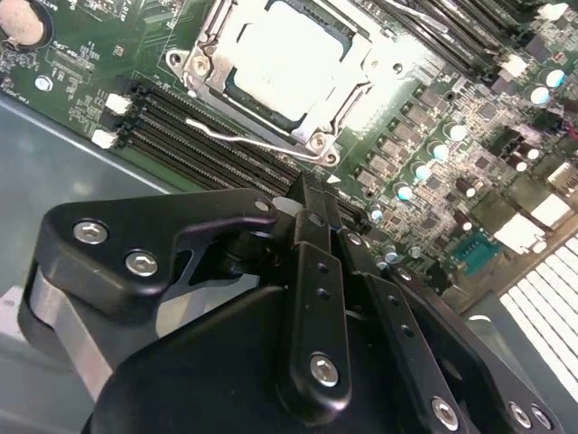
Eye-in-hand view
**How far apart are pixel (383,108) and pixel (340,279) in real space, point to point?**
Around 123 millimeters.

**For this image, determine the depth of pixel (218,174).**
Around 201 millimeters.

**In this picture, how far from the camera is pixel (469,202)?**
Around 211 millimeters.

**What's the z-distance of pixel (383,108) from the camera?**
Around 185 millimeters.

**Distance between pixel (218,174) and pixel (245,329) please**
Around 141 millimeters.

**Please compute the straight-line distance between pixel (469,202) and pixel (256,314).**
Around 178 millimeters.

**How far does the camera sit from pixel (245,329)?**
Around 72 millimeters.

